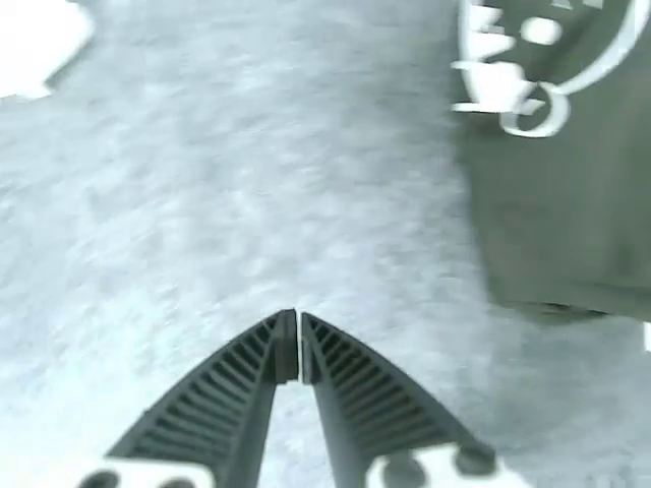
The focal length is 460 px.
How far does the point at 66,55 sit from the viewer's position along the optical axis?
0.251m

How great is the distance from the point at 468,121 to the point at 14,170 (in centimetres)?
25.3

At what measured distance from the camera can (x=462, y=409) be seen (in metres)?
0.257

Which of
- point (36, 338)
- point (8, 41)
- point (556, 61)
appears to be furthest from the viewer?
point (36, 338)

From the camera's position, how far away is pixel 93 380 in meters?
0.278

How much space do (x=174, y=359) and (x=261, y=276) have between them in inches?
2.89

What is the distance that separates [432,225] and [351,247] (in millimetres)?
45

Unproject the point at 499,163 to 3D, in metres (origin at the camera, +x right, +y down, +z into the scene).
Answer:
(0.091, -0.042, 0.237)

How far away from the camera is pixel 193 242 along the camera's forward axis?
0.259 meters

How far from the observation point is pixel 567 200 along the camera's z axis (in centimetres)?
23.6

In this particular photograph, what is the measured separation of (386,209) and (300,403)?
0.121 meters

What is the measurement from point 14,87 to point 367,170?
0.203m

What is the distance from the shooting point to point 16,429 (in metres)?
0.288

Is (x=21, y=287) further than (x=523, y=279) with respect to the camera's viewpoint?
Yes

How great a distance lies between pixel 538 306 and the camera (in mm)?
245

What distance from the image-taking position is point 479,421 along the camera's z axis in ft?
0.841

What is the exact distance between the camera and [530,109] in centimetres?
23.2

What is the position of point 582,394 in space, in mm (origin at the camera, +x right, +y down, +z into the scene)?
(139, 81, 249)

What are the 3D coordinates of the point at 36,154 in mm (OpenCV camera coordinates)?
(-163, -52, 261)

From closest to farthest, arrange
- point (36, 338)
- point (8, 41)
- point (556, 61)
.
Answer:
point (556, 61)
point (8, 41)
point (36, 338)

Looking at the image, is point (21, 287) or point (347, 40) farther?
point (21, 287)

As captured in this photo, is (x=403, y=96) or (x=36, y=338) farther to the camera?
(x=36, y=338)

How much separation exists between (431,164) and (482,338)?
98 millimetres
